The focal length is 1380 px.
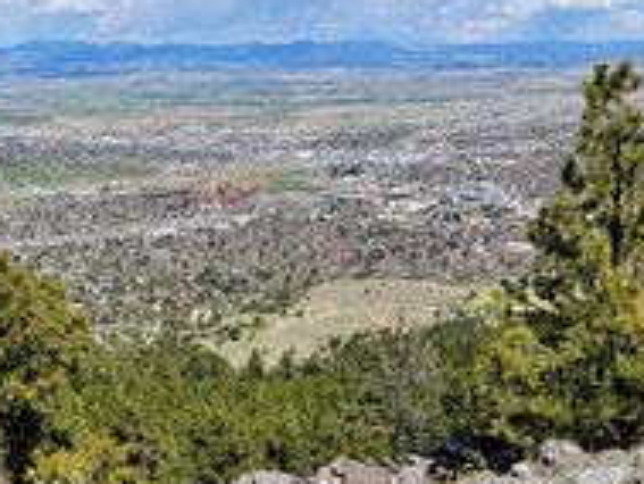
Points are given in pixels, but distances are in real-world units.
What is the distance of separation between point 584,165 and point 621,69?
3207 mm

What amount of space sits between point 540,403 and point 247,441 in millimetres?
41784

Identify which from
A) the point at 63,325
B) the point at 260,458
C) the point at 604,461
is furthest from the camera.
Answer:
the point at 260,458

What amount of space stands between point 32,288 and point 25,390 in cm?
318

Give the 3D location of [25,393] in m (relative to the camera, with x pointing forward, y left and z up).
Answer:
(43.93, 9.12, -4.70)

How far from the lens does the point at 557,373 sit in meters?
40.9

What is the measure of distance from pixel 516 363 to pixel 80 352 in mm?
14406

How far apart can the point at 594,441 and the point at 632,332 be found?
180 inches

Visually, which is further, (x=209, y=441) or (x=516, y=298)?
(x=209, y=441)

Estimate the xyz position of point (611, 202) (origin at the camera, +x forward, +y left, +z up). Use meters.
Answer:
(40.90, -8.74, 1.17)

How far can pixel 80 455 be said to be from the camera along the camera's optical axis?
26.2 metres

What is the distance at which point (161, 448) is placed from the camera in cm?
7724

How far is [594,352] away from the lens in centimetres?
3964

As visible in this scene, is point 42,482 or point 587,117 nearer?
point 42,482

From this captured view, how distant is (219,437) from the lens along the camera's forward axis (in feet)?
264

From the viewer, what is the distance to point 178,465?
78.1m

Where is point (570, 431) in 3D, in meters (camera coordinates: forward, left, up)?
(41.13, -7.52, -5.69)

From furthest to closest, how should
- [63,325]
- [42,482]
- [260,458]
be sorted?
1. [260,458]
2. [63,325]
3. [42,482]

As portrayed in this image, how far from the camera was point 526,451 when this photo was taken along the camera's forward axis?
40731 millimetres

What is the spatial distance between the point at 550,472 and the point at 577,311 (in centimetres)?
504

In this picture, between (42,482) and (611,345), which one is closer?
(42,482)

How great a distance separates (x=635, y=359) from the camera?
39049 millimetres

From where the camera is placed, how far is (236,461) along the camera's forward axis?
79.9 m
